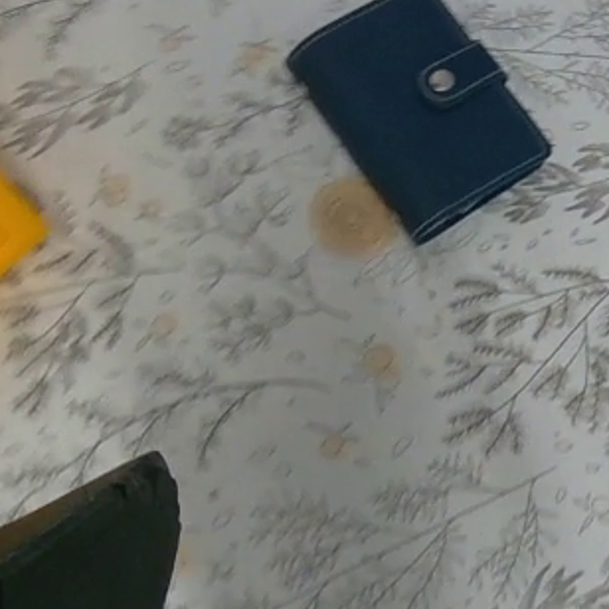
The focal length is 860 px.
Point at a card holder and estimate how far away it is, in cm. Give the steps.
Pixel: (402, 80)
Opposite edges: (354, 10), (487, 199)
Span in pixels = sqrt((487 - 354)**2 + (199 - 10)**2) = 231 px
True span ~ 10.7 cm
Depth = focal length * true span / span in pixels = 860 * 10.7 / 231 = 39.8 cm
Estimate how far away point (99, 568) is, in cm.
11.4
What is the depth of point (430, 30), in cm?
38.2
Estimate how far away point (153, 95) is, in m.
0.39
